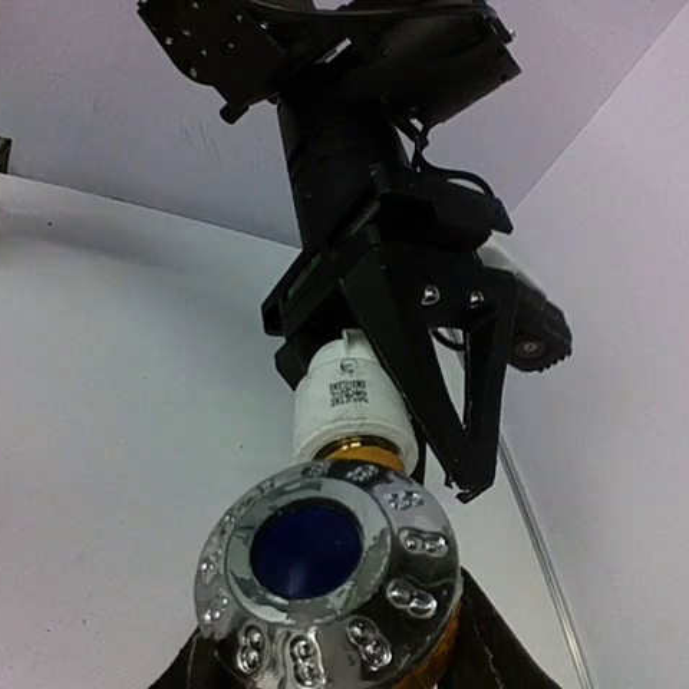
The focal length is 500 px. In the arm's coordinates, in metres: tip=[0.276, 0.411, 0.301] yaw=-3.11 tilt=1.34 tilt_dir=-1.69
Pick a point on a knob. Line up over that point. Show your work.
Knob: at (326, 553)
Going straight down, the gripper lands at: (358, 592)
Offset right in the picture ≈ -0.017 m
Offset up in the picture ≈ 0.000 m
Picture right, in the arm's axes = (cos(yaw), sin(yaw)) = (cos(-3.11), sin(-3.11)) = (-1.000, -0.032)
Picture up, in the arm's axes = (-sin(yaw), cos(yaw)) = (0.032, -1.000)
Move = offset right × picture right + offset up × picture up = -0.017 × (-1.000, -0.032) + 0.000 × (0.032, -1.000) = (0.017, 0.001) m
New position = tip + move = (0.276, 0.411) + (0.017, 0.001) = (0.293, 0.412) m
Distance to move = √(0.017² + 0.001²) = 0.017 m
Lined up to begin with (within 0.02 m)? 0.017 < 0.02, so yes
